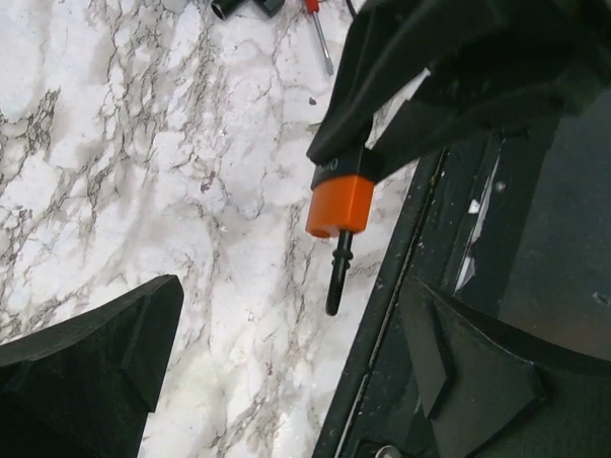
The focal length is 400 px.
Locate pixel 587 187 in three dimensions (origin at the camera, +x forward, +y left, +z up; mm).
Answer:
(503, -362, 53)

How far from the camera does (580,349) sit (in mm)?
482

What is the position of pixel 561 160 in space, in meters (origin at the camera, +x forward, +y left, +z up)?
(0.498, -0.325, 0.087)

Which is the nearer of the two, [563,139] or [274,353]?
[274,353]

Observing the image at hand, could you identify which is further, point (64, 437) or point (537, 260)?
point (537, 260)

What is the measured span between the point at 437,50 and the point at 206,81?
327mm

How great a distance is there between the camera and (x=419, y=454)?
43.2 cm

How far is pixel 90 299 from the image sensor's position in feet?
1.265

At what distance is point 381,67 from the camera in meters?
0.167

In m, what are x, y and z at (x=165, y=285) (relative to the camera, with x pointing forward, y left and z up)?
(0.134, 0.047, -0.019)

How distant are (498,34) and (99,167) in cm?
37.1

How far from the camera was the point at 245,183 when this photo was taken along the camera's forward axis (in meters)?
0.423

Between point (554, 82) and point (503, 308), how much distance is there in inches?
15.18

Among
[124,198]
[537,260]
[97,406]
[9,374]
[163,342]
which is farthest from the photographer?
[537,260]

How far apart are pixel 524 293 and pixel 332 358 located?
248mm

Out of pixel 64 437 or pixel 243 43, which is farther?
pixel 243 43

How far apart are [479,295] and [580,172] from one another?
21.4 cm

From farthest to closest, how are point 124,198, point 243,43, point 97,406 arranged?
point 243,43, point 124,198, point 97,406

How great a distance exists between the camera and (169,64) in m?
0.418

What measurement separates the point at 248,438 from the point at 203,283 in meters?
0.166

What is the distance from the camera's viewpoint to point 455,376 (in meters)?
0.097

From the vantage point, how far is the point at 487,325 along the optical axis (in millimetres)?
95

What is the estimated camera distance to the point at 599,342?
48.7cm
